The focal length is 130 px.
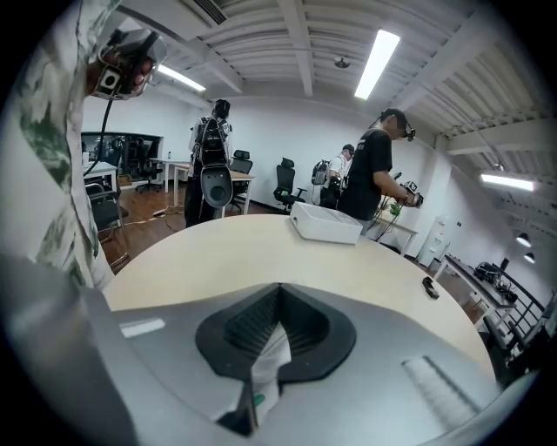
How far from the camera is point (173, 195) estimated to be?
245.6 cm

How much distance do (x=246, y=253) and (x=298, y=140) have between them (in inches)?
112.74

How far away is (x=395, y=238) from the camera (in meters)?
2.388

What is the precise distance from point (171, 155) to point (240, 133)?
2.198 meters

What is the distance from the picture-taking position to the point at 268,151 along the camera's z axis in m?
2.763

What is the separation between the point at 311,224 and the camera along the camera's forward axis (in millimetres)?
415

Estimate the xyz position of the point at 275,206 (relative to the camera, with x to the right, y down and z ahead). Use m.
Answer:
(-0.131, -0.331, 3.088)

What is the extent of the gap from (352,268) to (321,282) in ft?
0.438

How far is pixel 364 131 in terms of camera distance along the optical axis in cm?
206.9

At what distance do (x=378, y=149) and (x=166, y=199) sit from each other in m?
3.303

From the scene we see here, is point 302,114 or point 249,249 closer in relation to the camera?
point 249,249

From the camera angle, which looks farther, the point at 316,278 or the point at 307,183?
the point at 307,183

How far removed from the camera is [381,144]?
0.567 m

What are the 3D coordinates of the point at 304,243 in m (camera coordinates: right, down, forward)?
(0.074, 0.075, 0.410)

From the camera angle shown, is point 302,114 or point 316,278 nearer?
point 316,278

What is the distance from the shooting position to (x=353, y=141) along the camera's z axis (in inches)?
86.82

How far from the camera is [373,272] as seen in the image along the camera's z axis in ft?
1.102

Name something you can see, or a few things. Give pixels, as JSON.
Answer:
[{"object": "pack", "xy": [265, 367]}]
